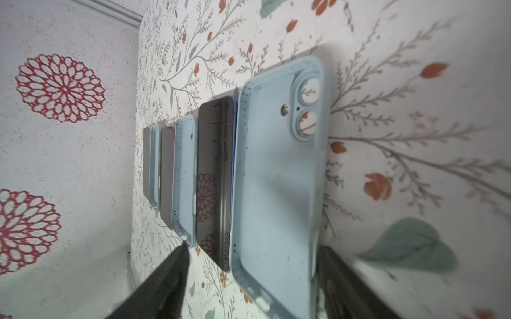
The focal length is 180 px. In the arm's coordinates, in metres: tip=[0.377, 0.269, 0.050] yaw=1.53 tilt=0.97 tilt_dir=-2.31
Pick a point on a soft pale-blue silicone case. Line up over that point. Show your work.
Soft pale-blue silicone case: at (279, 160)
Going straight down, the gripper lands at: (290, 243)
Error right in the picture ≈ -0.007 m
Error up in the picture ≈ 0.051 m
Picture right, in the arm's axes = (cos(yaw), sin(yaw)) = (cos(1.53), sin(1.53)) = (0.041, 0.999)
Picture up, in the arm's axes = (-sin(yaw), cos(yaw)) = (-0.999, 0.041)
Move = error right × picture right + error up × picture up = -0.007 × (0.041, 0.999) + 0.051 × (-0.999, 0.041) = (-0.051, -0.005) m
Goal = tip + move = (0.377, 0.269) + (-0.051, -0.005) = (0.326, 0.264) m
Length of the move = √((-0.051)² + (-0.005)²) = 0.051 m
Already lined up (within 0.02 m)? 0.051 ≥ 0.02, so no
